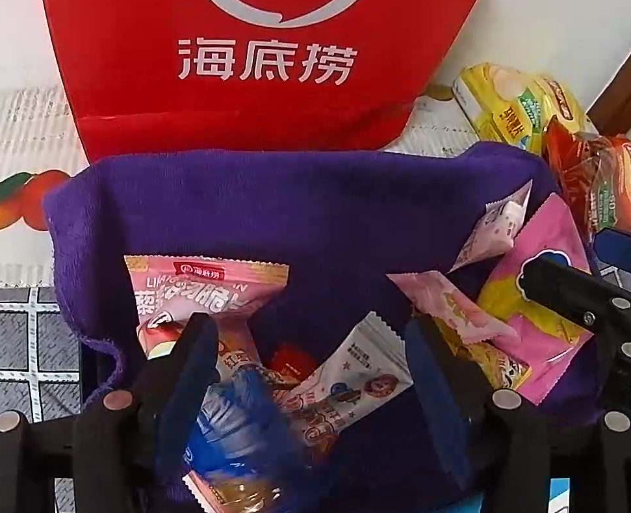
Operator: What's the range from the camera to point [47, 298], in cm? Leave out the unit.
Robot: 19.0
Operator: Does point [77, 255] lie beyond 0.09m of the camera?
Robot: yes
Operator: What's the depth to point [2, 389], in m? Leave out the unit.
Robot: 0.159
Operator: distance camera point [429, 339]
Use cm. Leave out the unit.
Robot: 10.2
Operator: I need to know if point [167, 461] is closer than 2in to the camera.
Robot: no
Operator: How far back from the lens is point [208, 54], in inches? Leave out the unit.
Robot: 7.1
